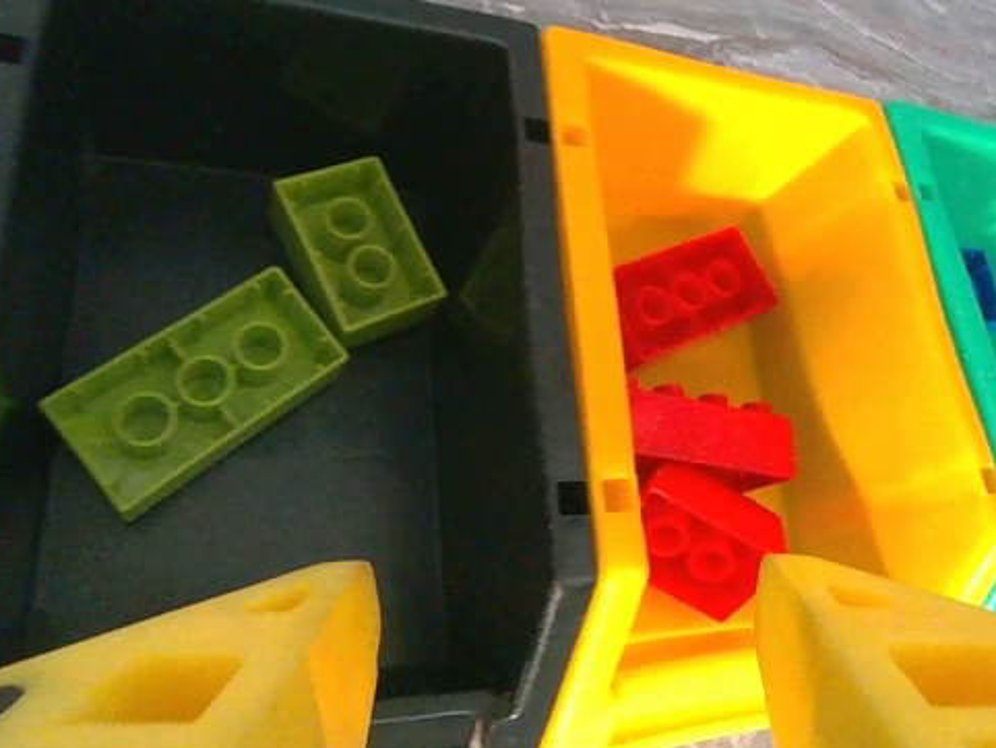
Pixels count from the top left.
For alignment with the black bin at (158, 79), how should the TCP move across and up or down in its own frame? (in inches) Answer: Left by 4.0 in, then up by 1.3 in
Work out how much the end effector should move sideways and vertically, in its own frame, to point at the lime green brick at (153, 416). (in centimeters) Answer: Left by 9.9 cm, then down by 3.9 cm
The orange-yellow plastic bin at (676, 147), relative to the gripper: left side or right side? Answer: Right
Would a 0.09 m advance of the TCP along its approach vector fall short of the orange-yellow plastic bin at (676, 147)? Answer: Yes
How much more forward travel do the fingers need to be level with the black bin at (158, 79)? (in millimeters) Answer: 136 mm
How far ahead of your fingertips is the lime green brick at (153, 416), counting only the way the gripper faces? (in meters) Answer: 0.095 m
